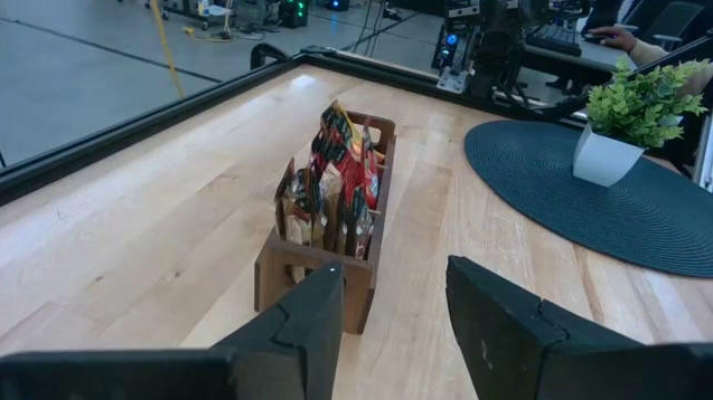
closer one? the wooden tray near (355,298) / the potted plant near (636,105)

The wooden tray is in front.

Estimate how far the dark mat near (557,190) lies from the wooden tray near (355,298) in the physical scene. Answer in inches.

14.3 in or so.

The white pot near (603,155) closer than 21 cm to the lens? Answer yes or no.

No

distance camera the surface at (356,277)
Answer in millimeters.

223 mm.

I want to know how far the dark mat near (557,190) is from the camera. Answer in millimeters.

About 470 mm.

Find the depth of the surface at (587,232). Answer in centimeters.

Somewhere near 39.9 cm.

